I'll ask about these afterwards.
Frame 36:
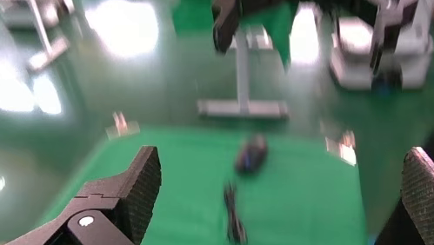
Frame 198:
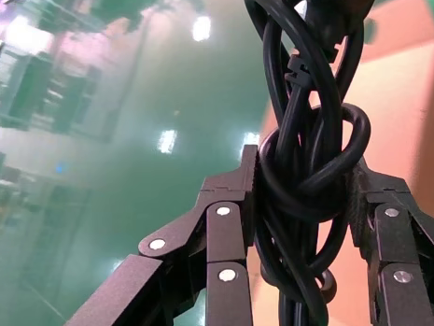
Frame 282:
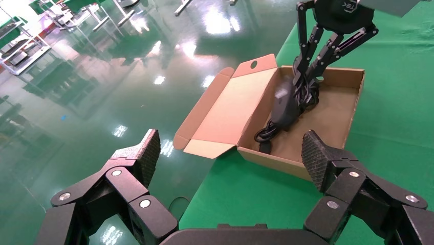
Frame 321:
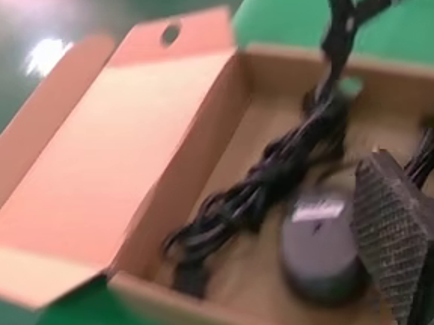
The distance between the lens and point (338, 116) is 536 mm.
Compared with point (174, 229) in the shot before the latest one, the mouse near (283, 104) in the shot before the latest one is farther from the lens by 383 mm.
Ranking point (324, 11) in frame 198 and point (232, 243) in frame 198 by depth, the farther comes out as point (324, 11) in frame 198.
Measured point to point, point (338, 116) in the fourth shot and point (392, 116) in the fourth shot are 51 mm apart.
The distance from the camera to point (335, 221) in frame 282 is 77 mm.
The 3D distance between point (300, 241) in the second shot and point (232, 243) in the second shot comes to 54 mm.
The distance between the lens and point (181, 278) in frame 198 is 111 mm.
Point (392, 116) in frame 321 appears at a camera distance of 559 mm.
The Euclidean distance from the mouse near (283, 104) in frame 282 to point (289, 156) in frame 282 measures 105 mm.
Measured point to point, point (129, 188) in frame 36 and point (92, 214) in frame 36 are 17 mm apart.
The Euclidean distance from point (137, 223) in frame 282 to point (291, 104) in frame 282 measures 414 mm.
